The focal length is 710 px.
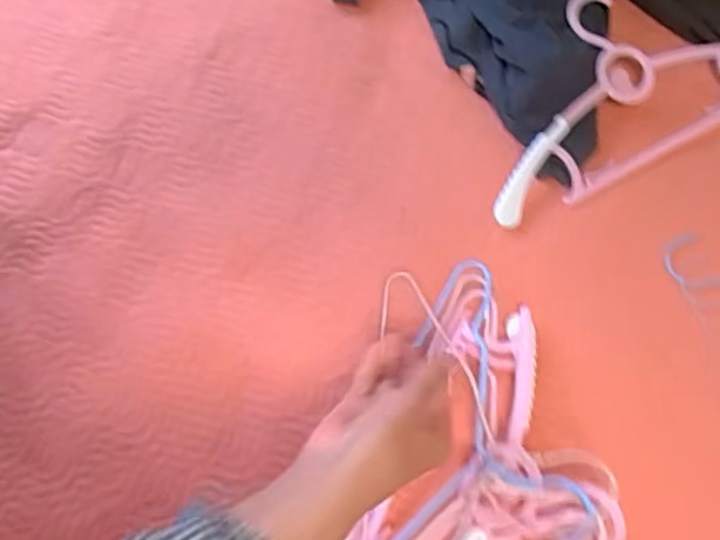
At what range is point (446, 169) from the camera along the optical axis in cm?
64.0

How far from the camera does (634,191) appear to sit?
614 millimetres

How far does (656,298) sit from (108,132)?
530mm

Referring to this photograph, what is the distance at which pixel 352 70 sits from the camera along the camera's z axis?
0.686 m

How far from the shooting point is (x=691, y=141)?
0.627 m

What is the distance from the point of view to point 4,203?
2.273 feet

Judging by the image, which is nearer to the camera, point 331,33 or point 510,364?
point 510,364

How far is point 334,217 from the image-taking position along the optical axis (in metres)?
0.650

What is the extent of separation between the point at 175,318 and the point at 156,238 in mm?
80

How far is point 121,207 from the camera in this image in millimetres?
683

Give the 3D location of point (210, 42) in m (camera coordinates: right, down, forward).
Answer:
(-0.149, -0.230, 0.713)

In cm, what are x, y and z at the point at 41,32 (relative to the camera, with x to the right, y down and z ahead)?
(-32.8, -25.0, 75.9)

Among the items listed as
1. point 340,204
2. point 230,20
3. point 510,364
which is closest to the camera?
point 510,364

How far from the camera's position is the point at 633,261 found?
23.27 inches

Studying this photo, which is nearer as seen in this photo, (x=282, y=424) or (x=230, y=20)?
(x=282, y=424)

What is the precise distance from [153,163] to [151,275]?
110 mm

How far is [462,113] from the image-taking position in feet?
2.124

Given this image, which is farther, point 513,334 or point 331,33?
point 331,33

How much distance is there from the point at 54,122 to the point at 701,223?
0.616 meters

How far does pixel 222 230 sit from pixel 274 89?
0.486 feet

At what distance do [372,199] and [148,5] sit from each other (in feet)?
1.061

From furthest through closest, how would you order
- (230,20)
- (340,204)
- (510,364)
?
(230,20) → (340,204) → (510,364)

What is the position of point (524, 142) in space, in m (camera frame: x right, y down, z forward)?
(0.151, -0.117, 0.626)
